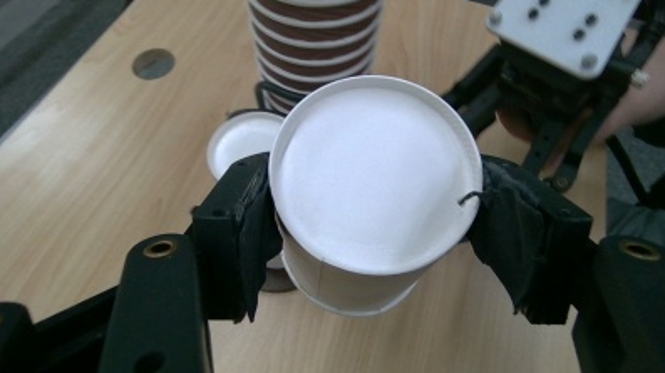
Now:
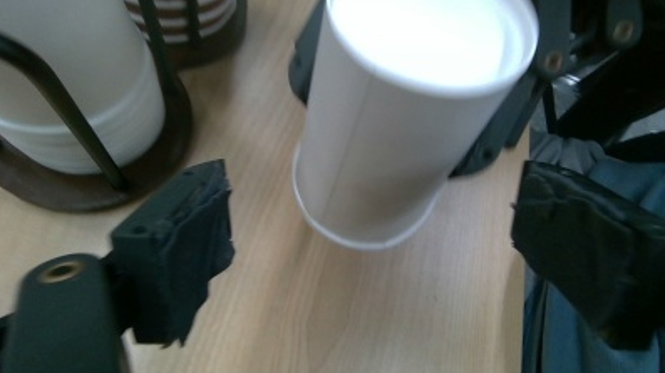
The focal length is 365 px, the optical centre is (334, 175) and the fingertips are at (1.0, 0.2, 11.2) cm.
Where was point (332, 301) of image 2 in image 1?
[439, 367]
